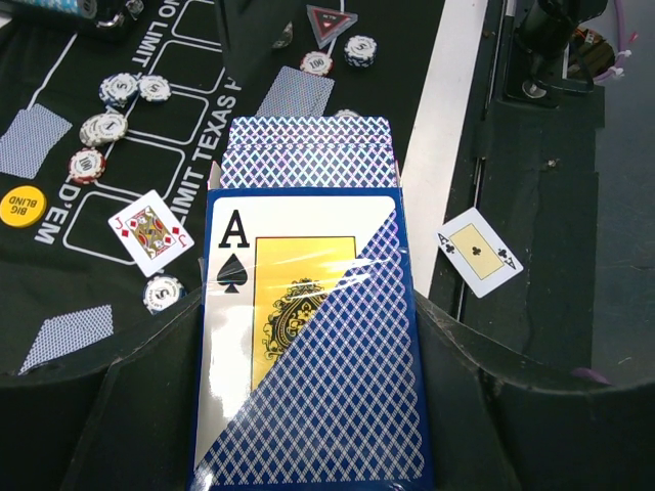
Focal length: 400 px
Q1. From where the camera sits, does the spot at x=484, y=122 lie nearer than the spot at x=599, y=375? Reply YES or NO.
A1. NO

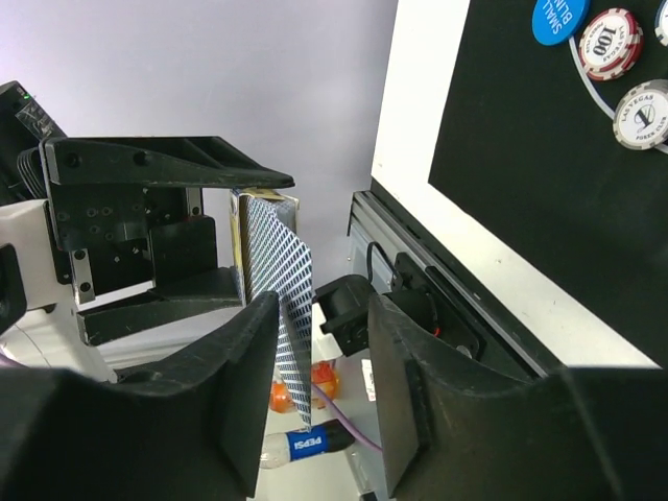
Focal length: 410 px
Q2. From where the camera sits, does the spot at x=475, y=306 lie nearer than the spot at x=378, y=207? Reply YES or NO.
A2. YES

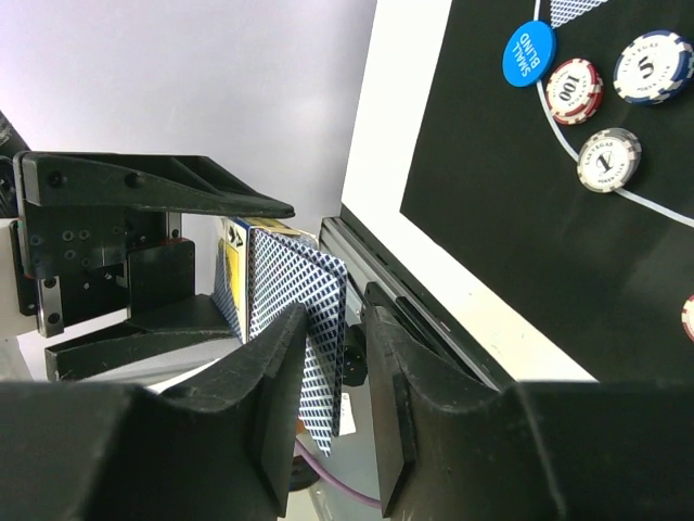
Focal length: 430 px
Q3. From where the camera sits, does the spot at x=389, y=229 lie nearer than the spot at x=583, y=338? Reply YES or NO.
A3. NO

